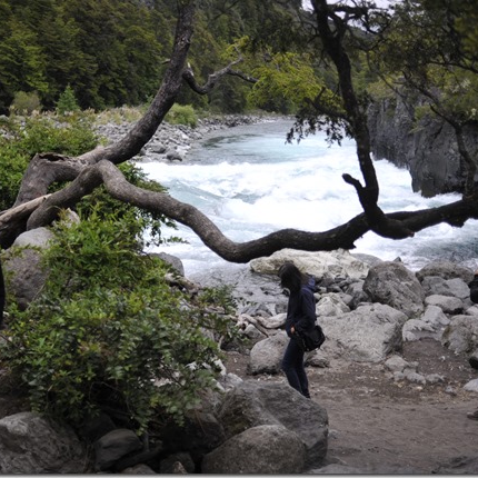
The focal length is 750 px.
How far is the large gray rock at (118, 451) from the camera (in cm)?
465.2
